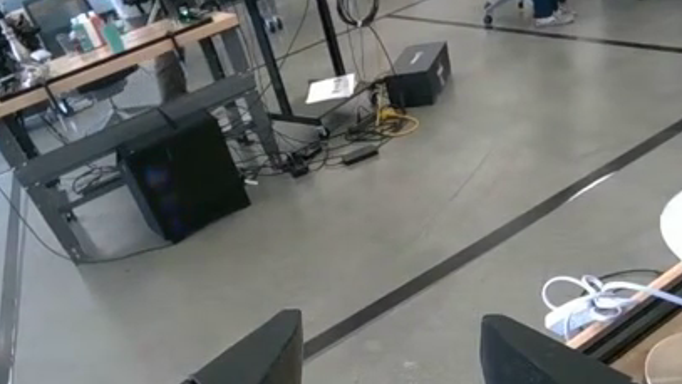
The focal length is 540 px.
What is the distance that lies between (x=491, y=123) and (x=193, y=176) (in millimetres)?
1530

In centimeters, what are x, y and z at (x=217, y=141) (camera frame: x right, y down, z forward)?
(-57.9, -23.0, 257.0)

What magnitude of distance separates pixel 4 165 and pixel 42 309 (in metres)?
2.619

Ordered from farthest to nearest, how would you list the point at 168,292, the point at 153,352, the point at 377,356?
the point at 168,292, the point at 153,352, the point at 377,356

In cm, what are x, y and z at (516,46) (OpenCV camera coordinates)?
(118.2, -97.2, 372.9)

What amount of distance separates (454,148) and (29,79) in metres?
1.988

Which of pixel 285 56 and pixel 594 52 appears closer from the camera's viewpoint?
pixel 594 52

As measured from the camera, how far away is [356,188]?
2646mm

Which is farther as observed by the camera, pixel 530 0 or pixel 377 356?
pixel 530 0

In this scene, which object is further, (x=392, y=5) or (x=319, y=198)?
(x=392, y=5)

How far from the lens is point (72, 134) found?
2.893 meters

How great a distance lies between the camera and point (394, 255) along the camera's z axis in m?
2.102

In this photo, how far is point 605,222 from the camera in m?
1.951

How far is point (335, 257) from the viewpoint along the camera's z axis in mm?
2191

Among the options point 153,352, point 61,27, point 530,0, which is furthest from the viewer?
point 530,0

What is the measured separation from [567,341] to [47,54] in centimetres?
278.7

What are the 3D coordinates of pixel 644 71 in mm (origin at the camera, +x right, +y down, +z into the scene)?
(1618, -639, 2934)

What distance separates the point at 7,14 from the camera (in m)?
2.487

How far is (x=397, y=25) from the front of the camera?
480.5cm

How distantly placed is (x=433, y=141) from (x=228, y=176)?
1.060 metres

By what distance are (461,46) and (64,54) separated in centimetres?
261.4

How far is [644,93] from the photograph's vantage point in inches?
106.91

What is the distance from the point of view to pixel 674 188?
6.628 ft
